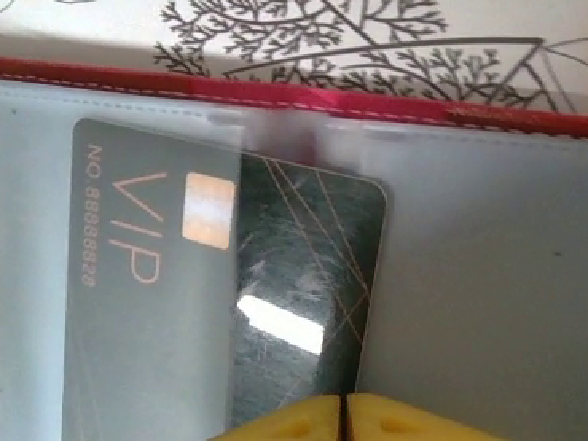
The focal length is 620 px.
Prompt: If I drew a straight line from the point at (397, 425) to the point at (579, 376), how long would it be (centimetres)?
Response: 2.8

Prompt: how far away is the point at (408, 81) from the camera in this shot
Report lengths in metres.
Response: 0.090

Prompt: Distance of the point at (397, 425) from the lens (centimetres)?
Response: 8.1

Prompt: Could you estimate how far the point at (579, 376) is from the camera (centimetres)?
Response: 8.6

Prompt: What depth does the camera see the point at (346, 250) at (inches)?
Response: 3.8

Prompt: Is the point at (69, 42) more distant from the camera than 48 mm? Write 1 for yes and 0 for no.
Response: 1

